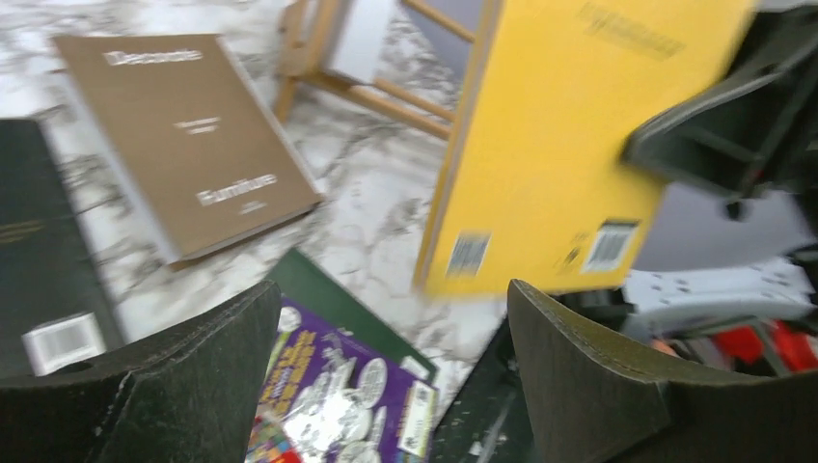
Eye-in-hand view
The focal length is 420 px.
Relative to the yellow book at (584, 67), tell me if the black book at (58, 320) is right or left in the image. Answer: left
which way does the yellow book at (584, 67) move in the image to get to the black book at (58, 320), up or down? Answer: down
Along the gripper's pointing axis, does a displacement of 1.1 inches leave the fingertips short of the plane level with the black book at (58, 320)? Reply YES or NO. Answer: YES
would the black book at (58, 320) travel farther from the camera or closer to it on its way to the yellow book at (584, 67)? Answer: closer
